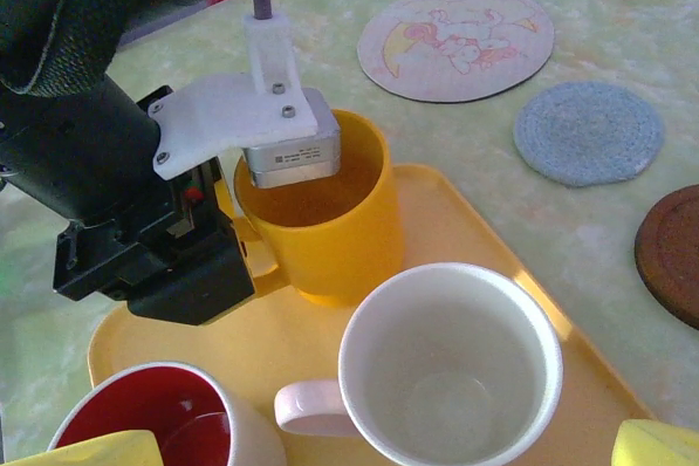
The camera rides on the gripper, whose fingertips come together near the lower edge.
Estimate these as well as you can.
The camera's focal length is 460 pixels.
In the approach direction, what's the distance between the fingertips and the brown coaster at [693, 235]? Measure in cm. A rough figure will do. -> 20
In the approach direction, what's the distance between the fingertips and the yellow cup at [331, 230]? Measure in cm. A rough figure will do. -> 13
In the approach direction, what's the distance between the fingertips and the round patterned coaster at [449, 45]? Measure in cm. A rough figure will do. -> 40
In the approach direction, what's the distance between the fingertips and the blue-grey coaster at [587, 134]? Measure in cm. A rough figure will do. -> 28
